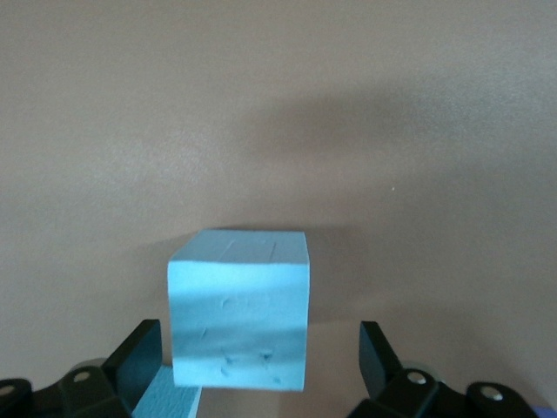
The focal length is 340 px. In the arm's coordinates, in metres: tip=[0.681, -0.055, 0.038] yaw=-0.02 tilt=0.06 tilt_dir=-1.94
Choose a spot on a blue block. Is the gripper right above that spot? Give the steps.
Blue block: at (238, 304)
Going straight down, the gripper lands at: (260, 340)
Offset right in the image ≈ -0.007 m
Offset up in the image ≈ 0.027 m
Image right, in the arm's axes = (cos(yaw), sin(yaw)) = (cos(-0.02), sin(-0.02)) = (1.000, -0.020)
Image up, in the arm's axes = (-sin(yaw), cos(yaw)) = (0.020, 1.000)
Move = offset right × image right + offset up × image up = -0.007 × (1.000, -0.020) + 0.027 × (0.020, 1.000) = (-0.006, 0.027) m
Goal = tip + move = (0.681, -0.055) + (-0.006, 0.027) = (0.675, -0.028) m
Distance to move = √((-0.006)² + 0.027²) = 0.028 m
Lined up (within 0.02 m)? 0.028 ≥ 0.02, so no
